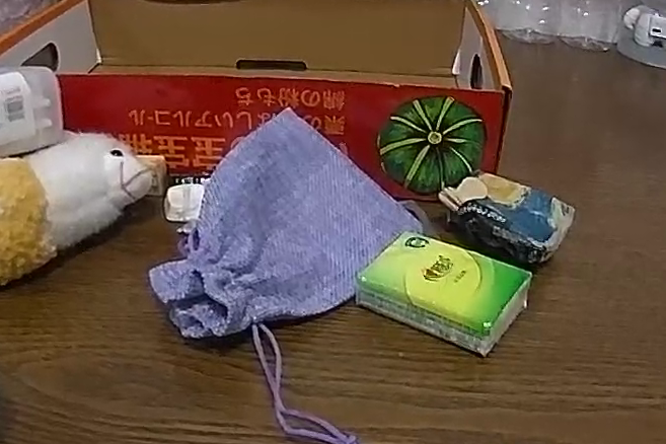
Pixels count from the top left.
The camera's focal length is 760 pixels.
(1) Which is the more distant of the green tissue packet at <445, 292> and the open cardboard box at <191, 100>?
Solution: Farther: the open cardboard box
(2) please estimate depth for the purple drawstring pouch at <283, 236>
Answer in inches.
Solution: I'd say 13.9 inches.
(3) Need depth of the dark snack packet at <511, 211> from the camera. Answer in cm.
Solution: About 36.9 centimeters from the camera.
